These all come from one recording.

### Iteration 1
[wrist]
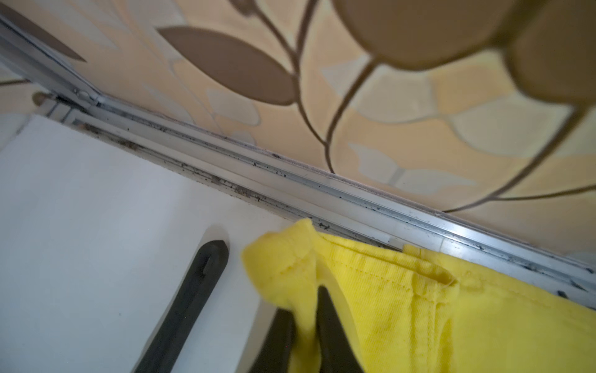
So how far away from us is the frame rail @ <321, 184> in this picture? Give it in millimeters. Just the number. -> 250
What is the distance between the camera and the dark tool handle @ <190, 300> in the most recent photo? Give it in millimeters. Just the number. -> 165
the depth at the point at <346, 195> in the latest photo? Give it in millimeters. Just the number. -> 245

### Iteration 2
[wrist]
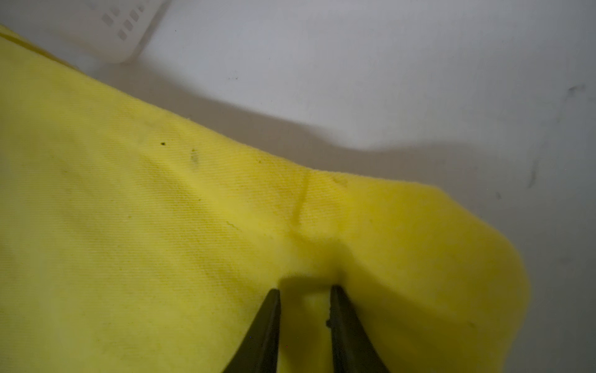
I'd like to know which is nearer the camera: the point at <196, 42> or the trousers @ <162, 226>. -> trousers @ <162, 226>
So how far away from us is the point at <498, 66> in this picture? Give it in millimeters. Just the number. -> 120
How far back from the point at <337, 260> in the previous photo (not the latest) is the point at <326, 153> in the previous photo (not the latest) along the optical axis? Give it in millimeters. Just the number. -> 46
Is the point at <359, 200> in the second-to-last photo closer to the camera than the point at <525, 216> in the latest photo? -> No
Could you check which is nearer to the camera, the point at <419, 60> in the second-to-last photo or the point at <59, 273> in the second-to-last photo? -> point at <419, 60> in the second-to-last photo
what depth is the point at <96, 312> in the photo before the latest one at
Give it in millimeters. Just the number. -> 184
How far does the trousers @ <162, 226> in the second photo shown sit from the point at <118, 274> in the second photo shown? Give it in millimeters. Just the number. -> 30
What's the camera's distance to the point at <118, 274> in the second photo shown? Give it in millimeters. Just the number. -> 102
